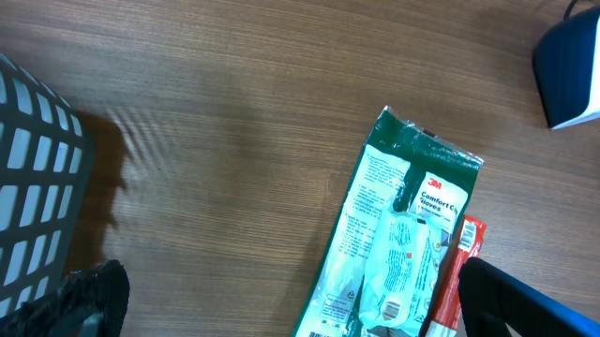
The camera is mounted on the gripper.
Query: How much more must the gripper move forward for its fingers to be level with the grey slatted basket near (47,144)? Tell me briefly.
Result: Around 11.9cm forward.
Query: How much more must the gripper move forward for its fingers to be level with the package near (415,171)? Tell me briefly.
Result: Around 22.1cm forward.
Query: State whether the package near (415,171) appears left or right of the gripper. Tell me briefly.
Result: Right for the package near (415,171).
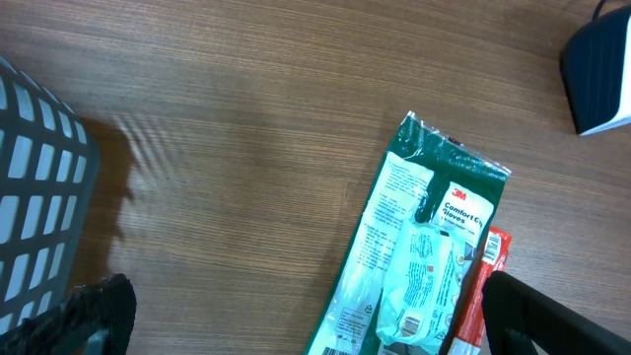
Query: How much more must the gripper move forward for its fingers to be level with the grey slatted basket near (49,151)? Tell me briefly.
Result: Around 12.0cm forward.
Query: How much more must the gripper move forward for its fingers to be level with the package near (437,177)? Tell me briefly.
Result: Around 22.3cm forward.
Query: State whether the package near (437,177) appears left or right of the gripper. Tell me briefly.
Result: Right for the package near (437,177).
